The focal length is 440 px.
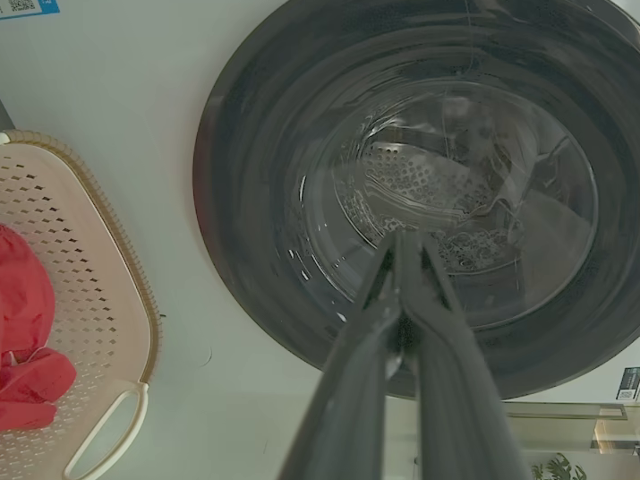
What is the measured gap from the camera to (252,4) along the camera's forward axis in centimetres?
37.8

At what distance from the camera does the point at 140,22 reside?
0.42m

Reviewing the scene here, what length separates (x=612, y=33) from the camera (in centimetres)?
28.5

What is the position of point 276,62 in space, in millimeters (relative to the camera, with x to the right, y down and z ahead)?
(-36, -149, 376)

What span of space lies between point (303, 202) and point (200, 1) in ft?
0.67

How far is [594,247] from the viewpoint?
1.289 feet

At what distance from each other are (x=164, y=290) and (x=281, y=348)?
0.549 ft

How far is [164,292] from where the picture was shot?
0.60 meters

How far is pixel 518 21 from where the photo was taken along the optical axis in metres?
0.31

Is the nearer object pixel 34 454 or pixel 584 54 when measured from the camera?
pixel 584 54

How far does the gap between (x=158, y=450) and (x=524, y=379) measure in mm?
657

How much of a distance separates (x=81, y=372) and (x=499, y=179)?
497 mm

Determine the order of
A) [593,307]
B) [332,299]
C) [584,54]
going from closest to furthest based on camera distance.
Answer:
[584,54], [593,307], [332,299]

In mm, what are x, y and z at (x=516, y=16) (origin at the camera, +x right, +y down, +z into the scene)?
(148, -170, 306)

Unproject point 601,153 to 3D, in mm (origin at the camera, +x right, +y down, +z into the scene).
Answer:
(245, -75, 343)

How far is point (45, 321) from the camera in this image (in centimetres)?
50.2

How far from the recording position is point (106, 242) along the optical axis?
47.8cm

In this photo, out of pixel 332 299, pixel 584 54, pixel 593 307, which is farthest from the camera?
pixel 332 299

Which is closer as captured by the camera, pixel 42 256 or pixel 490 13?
pixel 490 13

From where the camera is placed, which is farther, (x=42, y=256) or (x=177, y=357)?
(x=177, y=357)

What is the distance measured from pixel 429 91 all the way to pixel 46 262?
1.402 ft

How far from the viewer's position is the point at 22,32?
0.45 meters

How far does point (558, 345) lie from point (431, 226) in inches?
7.78
